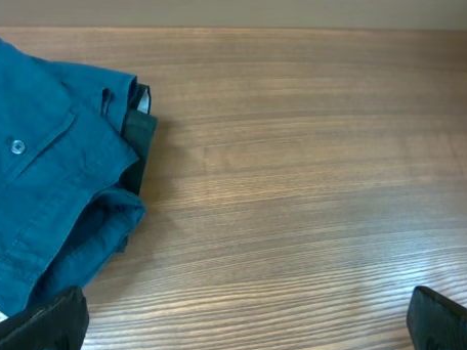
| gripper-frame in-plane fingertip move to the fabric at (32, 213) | left 226 millimeters, then down 105 millimeters |
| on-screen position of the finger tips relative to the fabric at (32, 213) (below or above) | below |
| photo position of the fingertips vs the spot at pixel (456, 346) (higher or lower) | higher |
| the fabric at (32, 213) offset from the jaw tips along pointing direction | 223 millimeters |
